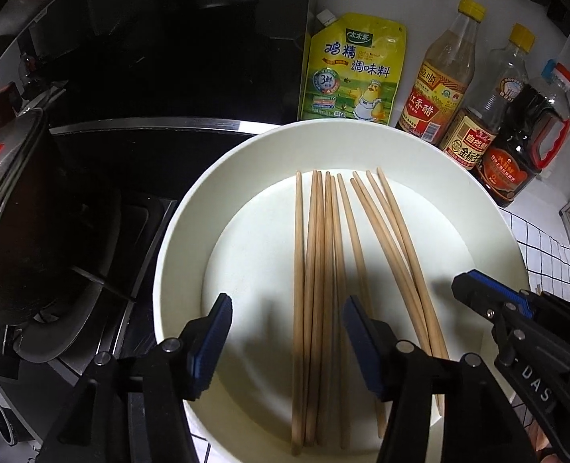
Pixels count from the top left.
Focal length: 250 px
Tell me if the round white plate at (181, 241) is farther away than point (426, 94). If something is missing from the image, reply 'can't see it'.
Nope
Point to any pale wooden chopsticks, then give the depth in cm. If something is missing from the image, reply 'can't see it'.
(318, 307), 17 cm
